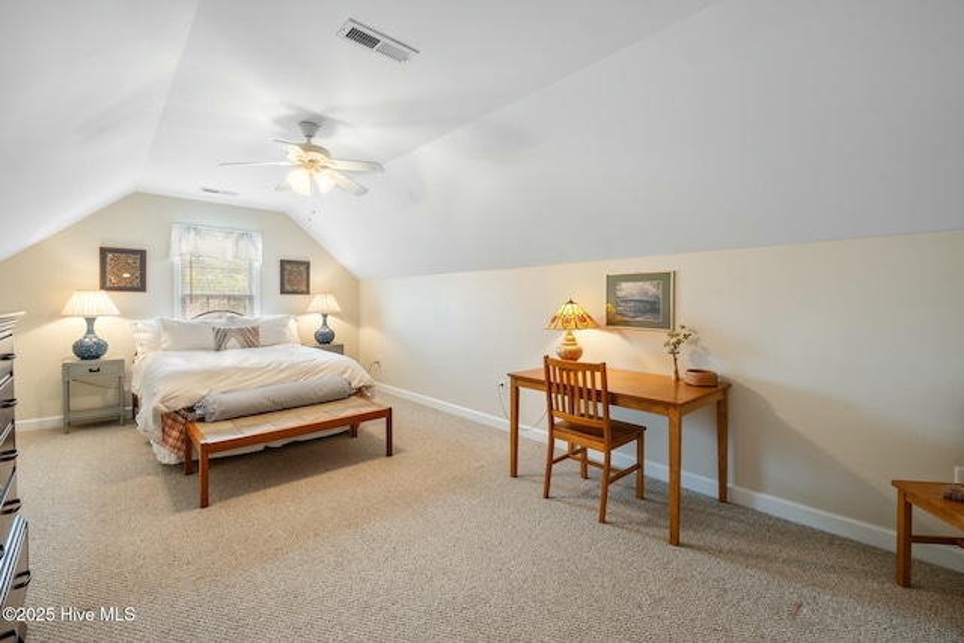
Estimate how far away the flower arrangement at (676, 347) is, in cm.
287.1
